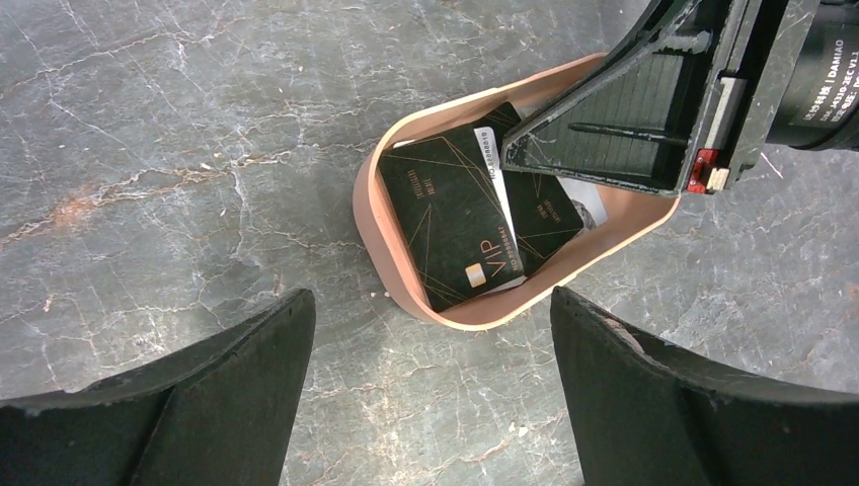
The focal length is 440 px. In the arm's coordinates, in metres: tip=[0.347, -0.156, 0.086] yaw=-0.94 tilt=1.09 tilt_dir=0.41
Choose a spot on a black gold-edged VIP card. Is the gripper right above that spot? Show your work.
Black gold-edged VIP card: pixel (460, 240)
Where the gripper would land: (372, 305)
Gap right in the image: about 0.041 m
Gap up in the image: about 0.032 m
Image right, in the arm's axes = (cos(yaw), sin(yaw)) = (cos(-0.94), sin(-0.94)) = (0.590, -0.808)
Image up, in the arm's axes = (-sin(yaw), cos(yaw)) = (0.808, 0.590)
Move = gap right * image right + gap up * image up = 0.041 * (0.590, -0.808) + 0.032 * (0.808, 0.590) = (0.050, -0.014) m
New position = tip + move = (0.347, -0.156) + (0.050, -0.014) = (0.397, -0.170) m
Length of the move = sqrt(0.050^2 + (-0.014)^2) = 0.052 m
Lined up (within 0.02 m)? 0.052 >= 0.02, so no
